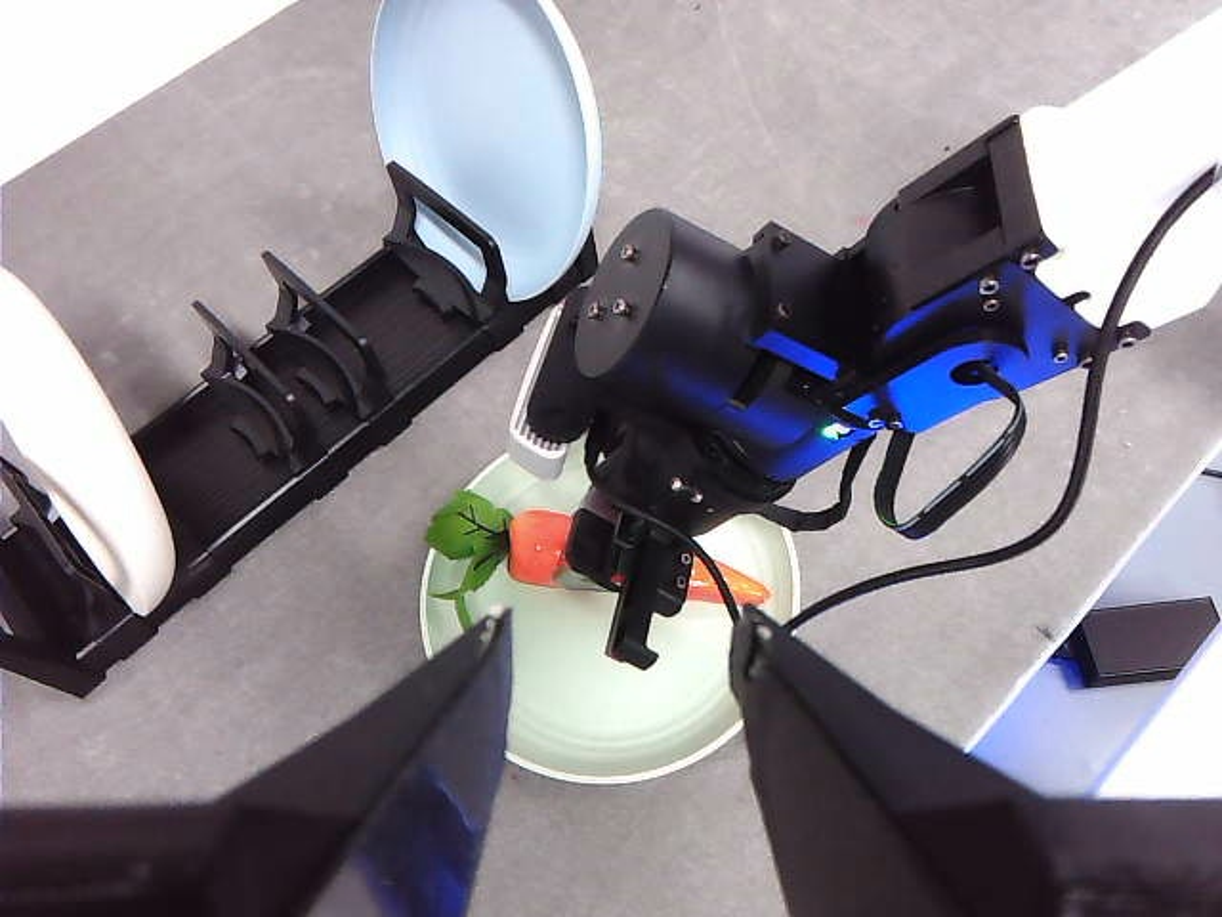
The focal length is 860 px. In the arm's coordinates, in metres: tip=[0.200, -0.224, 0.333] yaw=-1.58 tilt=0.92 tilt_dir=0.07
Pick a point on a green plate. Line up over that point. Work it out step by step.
Green plate: at (592, 717)
Where the gripper would land: (700, 884)
Gap right in the image ≈ -0.050 m
Gap up in the image ≈ 0.077 m
Image right, in the arm's axes = (cos(yaw), sin(yaw)) = (cos(-1.58), sin(-1.58)) = (-0.009, -1.000)
Image up, in the arm's axes = (-sin(yaw), cos(yaw)) = (1.000, -0.009)
Move = gap right · image right + gap up · image up = -0.050 · (-0.009, -1.000) + 0.077 · (1.000, -0.009) = (0.077, 0.049) m
Target = tip + move = (0.200, -0.224) + (0.077, 0.049) = (0.277, -0.175) m
Length of the move = √(0.077² + 0.049²) = 0.091 m
Lined up before moving (within 0.02 m)? 0.091 ≥ 0.02, so no
